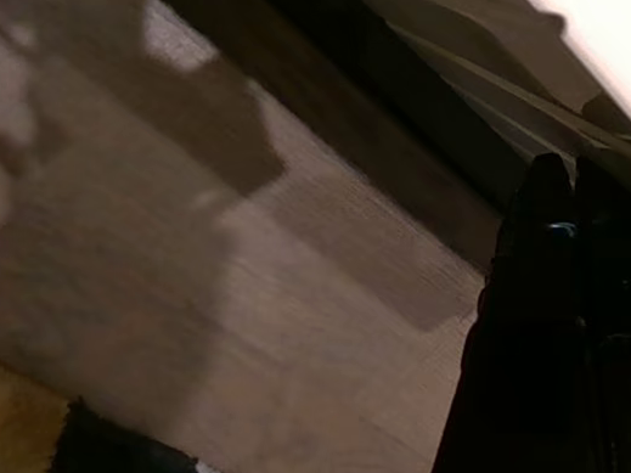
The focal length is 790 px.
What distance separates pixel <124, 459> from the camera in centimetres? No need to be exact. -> ~55 centimetres
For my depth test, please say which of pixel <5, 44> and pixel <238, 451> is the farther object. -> pixel <238, 451>
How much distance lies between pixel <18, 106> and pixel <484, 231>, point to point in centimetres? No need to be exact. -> ~29 centimetres
